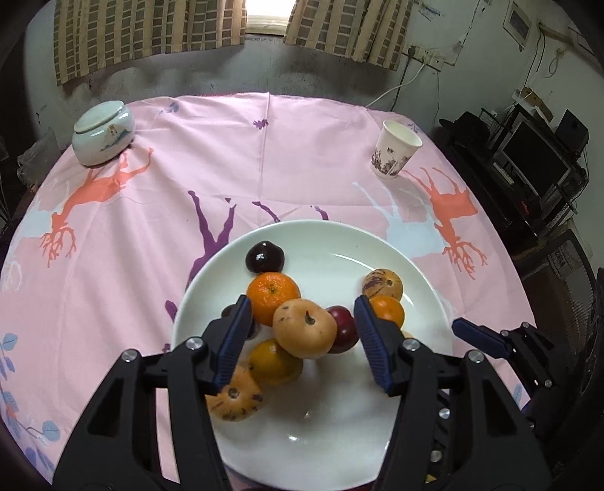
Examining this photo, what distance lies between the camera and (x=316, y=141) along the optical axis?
388 mm

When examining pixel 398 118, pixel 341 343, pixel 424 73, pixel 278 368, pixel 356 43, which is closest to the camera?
pixel 278 368

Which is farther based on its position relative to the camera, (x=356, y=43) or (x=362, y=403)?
(x=356, y=43)

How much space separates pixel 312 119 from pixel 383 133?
0.174 metres

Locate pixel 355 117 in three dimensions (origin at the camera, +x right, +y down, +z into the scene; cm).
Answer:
(12.4, -28.4, 47.6)

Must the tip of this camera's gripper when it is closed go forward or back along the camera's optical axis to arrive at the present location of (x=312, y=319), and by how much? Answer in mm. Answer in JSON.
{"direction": "forward", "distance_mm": 21}

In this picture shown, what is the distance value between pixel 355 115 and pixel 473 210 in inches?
13.18

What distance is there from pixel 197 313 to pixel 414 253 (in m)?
0.259

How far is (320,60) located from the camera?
0.758 metres

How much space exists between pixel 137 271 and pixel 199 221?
0.092 metres

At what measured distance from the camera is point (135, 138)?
327mm

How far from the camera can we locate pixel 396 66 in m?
0.703

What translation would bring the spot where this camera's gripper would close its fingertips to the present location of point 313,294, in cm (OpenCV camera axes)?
(1.2, 1.8, 9.0)

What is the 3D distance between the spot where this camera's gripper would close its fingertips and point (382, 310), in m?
0.080

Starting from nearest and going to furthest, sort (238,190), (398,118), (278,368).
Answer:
(278,368) < (238,190) < (398,118)

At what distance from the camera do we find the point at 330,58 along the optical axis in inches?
29.60

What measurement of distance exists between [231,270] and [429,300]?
0.201m

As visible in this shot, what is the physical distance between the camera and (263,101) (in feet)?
1.433

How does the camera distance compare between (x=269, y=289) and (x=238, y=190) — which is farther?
(x=238, y=190)

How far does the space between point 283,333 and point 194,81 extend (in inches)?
40.98

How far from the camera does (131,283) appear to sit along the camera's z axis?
19.0cm

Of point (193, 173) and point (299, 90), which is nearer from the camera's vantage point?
point (193, 173)

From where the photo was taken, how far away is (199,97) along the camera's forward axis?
1.386ft

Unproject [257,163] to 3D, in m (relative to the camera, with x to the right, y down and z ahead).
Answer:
(-0.066, -0.113, 0.329)

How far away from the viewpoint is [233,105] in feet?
1.366

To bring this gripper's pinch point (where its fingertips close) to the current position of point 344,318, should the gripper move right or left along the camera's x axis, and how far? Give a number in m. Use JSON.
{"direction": "right", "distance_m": 0.034}

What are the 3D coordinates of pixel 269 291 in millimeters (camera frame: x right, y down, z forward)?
(-25, 40, 176)
